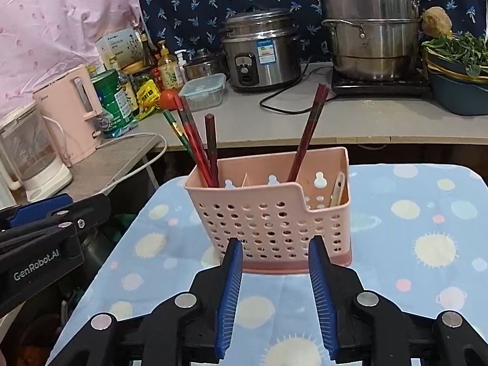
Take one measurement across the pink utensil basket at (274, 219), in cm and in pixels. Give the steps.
Real span ≈ 15.9 cm
Edges: (264, 154), (277, 274)
Span in pixels = √((277 − 264)² + (274 − 154)²) = 121 px
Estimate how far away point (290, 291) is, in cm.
33.9
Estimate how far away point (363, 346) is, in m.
0.063
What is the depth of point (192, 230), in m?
0.472
